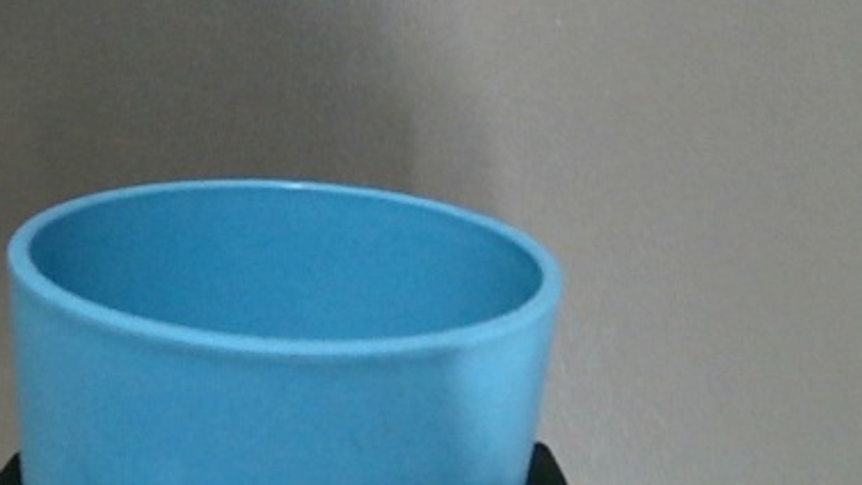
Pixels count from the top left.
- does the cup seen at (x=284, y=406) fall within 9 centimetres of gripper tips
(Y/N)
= Y.
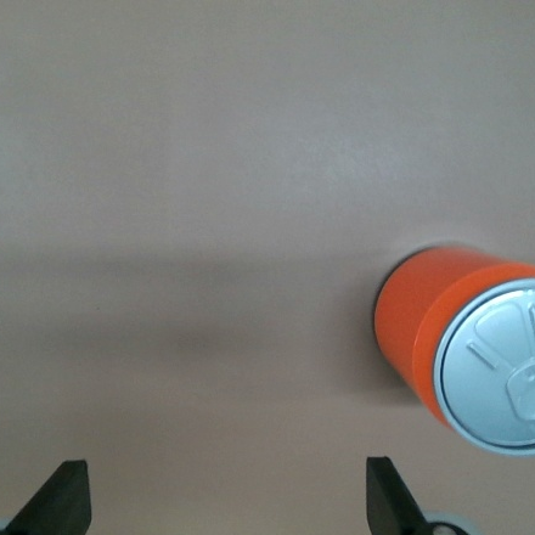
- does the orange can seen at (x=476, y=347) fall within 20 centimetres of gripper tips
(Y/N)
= N.
